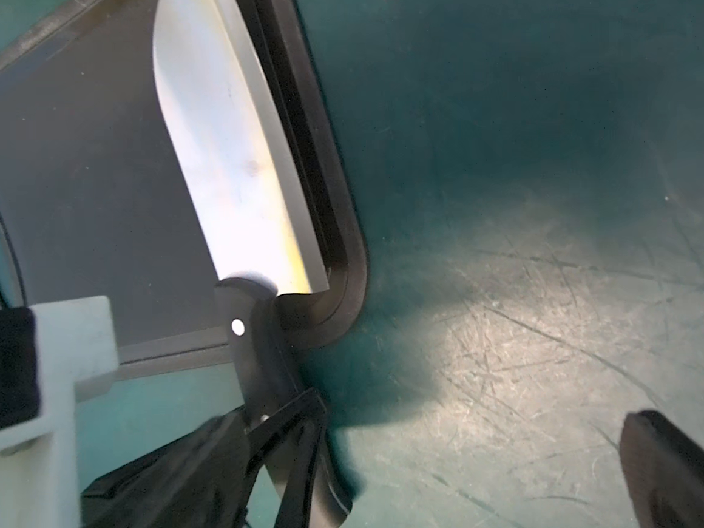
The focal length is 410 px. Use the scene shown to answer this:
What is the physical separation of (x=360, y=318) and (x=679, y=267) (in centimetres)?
13.7

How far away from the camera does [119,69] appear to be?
242 millimetres

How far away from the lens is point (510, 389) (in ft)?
0.577

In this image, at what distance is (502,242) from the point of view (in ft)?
0.532

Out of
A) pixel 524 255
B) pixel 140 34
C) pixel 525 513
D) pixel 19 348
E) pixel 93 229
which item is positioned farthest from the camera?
pixel 93 229

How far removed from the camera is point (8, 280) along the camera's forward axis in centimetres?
34.2

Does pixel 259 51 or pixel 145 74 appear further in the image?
pixel 145 74

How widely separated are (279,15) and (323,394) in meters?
0.175

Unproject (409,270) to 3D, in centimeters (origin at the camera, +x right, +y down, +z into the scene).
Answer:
(2.7, 0.3, 18.6)

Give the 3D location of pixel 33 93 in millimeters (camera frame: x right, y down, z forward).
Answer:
(-193, -100, 282)

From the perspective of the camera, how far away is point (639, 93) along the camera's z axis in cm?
12.5

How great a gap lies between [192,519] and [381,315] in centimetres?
11.7

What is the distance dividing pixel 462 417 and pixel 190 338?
0.537ft

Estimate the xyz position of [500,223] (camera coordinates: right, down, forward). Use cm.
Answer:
(6.2, -1.6, 16.1)

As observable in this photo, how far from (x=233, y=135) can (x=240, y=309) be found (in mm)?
79

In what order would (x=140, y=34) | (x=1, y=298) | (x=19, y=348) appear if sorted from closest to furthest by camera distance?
(x=19, y=348)
(x=140, y=34)
(x=1, y=298)

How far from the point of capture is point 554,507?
7.05 inches

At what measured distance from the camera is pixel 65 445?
0.134 m

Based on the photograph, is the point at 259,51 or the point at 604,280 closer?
the point at 604,280

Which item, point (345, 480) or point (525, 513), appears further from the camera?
point (345, 480)

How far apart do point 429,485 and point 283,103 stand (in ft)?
0.616

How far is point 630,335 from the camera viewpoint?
0.146 meters

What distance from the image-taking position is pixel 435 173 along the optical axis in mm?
169
